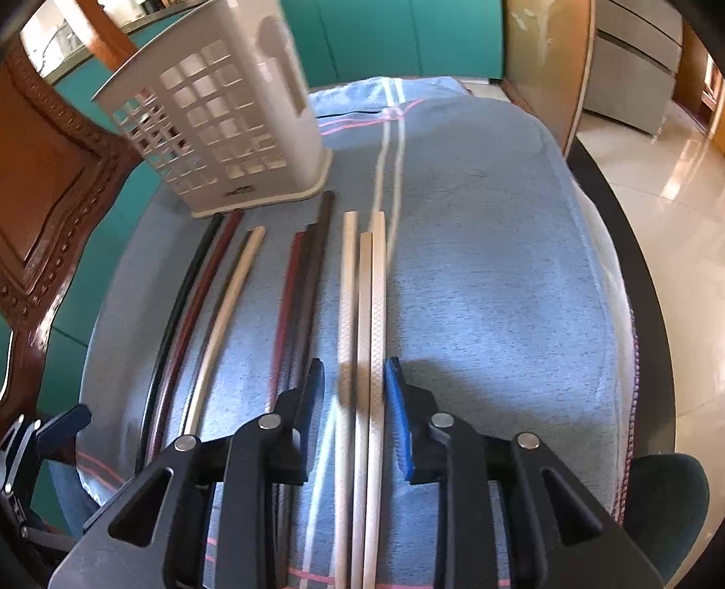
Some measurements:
Tell me which of the cream chopsticks at <365, 328> and the spot at pixel <433, 465> is more distant from the lens. Answer in a sentence.
Answer:
Depth comparison of the cream chopsticks at <365, 328> and the spot at pixel <433, 465>: the farther is the cream chopsticks at <365, 328>.
Tell me which of the spot at pixel <208, 250> and the spot at pixel <522, 425> is more distant from the lens. Answer in a sentence.
Answer:
Depth comparison of the spot at pixel <208, 250> and the spot at pixel <522, 425>: the farther is the spot at pixel <208, 250>.
Tell me which of the spot at pixel <327, 203> and the spot at pixel <529, 285> is more distant from the lens. Answer in a sentence.
Answer:
Depth comparison of the spot at pixel <327, 203> and the spot at pixel <529, 285>: the farther is the spot at pixel <327, 203>.
How much distance separates the camera from the spot at pixel <427, 144>? [cm] Answer in a sentence.
Answer:
The image puts the spot at pixel <427, 144> at a depth of 19.4 centimetres.
Along the viewing direction, how far away is the spot at pixel <258, 285>? [cm] Answer in a sentence.
Answer:
From the lens, the spot at pixel <258, 285> is about 17.5 centimetres away.
How far do you reckon the cream chopsticks at <365, 328> is from the spot at pixel <327, 203>? [cm] Answer in a sentence.
Answer:
The distance of the cream chopsticks at <365, 328> from the spot at pixel <327, 203> is about 9.8 centimetres.
